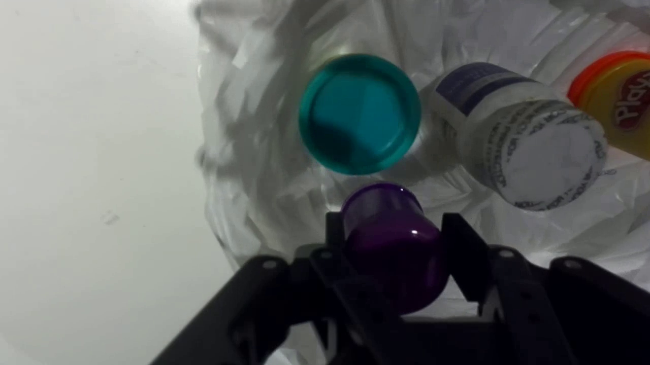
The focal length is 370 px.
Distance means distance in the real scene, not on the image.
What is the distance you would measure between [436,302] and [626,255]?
117mm

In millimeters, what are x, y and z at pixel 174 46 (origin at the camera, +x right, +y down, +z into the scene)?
(-78, -71, 192)

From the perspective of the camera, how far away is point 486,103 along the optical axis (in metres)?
0.149

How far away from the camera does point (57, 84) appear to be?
199 mm

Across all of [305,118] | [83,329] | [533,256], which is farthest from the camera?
[83,329]

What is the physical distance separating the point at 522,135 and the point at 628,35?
0.392 ft

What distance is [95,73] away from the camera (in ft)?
0.646

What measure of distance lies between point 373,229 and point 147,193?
15.8cm

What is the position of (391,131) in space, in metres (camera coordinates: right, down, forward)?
(0.027, -0.023, 0.158)

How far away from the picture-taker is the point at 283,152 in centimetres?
19.6

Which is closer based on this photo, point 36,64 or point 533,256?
point 36,64

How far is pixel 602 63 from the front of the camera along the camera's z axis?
194 millimetres

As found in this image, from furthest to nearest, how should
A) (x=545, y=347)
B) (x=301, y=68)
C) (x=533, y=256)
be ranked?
(x=533, y=256)
(x=301, y=68)
(x=545, y=347)

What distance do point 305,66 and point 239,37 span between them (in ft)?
0.116

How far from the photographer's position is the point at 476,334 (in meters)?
0.091

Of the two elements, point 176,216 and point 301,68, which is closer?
point 301,68

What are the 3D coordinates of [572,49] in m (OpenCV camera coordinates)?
(0.128, -0.070, 0.194)

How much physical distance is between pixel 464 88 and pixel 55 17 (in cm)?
20.1

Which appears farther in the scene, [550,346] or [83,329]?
[83,329]

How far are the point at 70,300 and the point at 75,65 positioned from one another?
177 mm

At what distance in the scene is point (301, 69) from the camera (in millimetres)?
187

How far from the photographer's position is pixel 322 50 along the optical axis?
0.608 ft

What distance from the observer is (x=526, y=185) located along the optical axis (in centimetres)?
13.6
